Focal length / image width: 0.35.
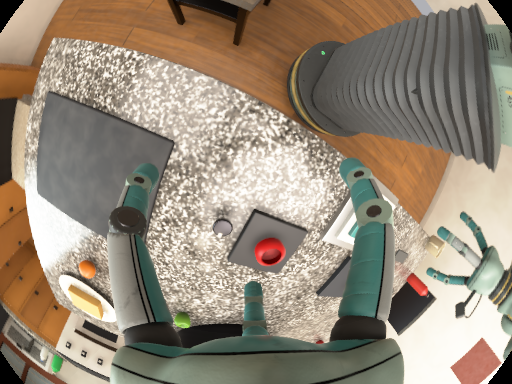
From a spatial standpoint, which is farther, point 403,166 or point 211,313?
point 403,166

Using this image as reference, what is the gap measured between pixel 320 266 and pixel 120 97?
59.3cm

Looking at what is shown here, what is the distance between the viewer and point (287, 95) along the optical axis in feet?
3.17

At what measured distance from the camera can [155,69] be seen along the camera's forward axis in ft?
0.71

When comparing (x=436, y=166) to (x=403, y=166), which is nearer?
(x=403, y=166)

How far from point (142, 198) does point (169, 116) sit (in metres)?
0.23

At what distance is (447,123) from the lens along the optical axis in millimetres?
224

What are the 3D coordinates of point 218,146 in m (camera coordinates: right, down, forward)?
(-0.062, -0.075, 0.288)

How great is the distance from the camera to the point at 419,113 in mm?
288

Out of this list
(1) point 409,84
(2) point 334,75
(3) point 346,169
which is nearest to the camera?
(3) point 346,169

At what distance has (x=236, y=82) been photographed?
0.89m

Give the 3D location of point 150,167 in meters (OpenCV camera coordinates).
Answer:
(-0.070, -0.016, 0.105)

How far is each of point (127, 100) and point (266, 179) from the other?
0.949 feet

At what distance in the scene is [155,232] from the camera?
324 mm

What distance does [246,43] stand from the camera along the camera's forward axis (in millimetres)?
806

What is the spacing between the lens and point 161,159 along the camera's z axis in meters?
0.27

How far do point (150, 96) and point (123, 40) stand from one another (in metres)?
1.10

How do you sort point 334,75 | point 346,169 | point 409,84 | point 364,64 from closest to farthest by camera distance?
point 346,169 < point 409,84 < point 364,64 < point 334,75

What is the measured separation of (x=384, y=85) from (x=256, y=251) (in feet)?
1.72

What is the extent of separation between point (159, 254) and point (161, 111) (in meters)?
0.29

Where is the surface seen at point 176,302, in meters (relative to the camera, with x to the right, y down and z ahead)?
(-0.224, 0.311, 0.411)

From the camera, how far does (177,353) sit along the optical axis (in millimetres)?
27

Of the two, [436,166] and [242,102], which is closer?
[242,102]
